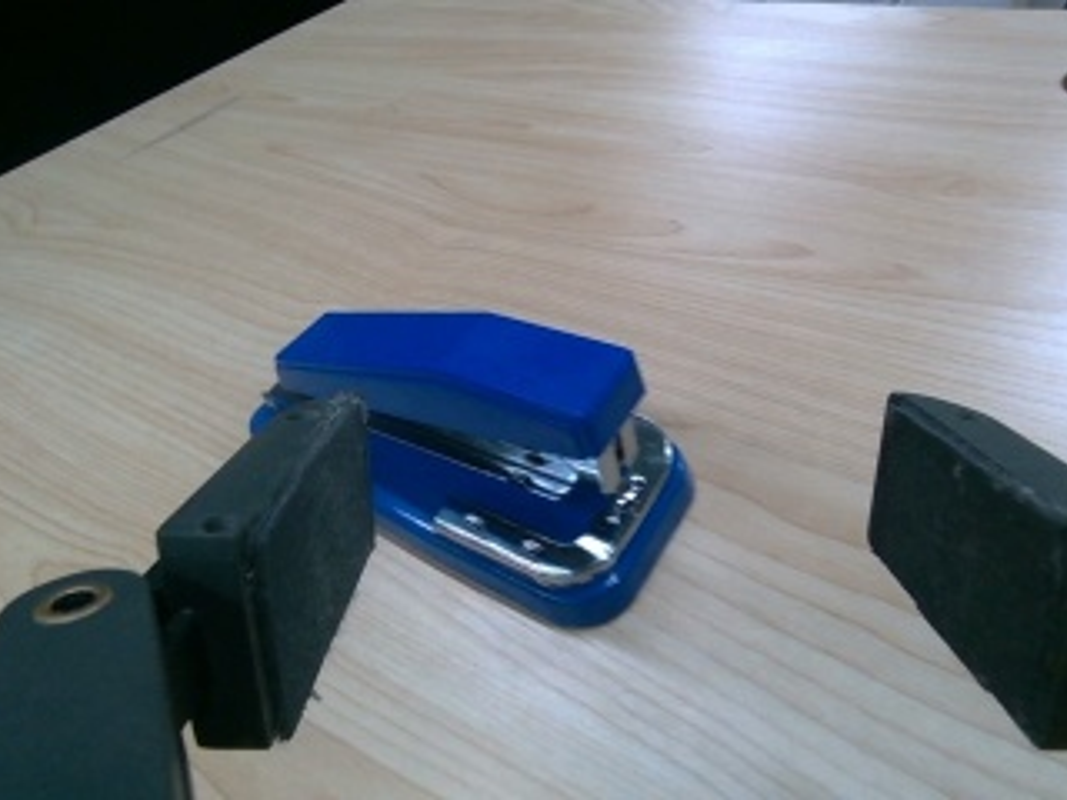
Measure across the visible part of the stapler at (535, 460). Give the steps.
Real size: about 11.6 cm
Edges: (302, 338), (671, 531)
Apparent size = sqrt((671 - 302)^2 + (531 - 338)^2) = 416 px
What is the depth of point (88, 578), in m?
0.06
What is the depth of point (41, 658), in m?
0.06
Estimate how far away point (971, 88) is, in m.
0.33
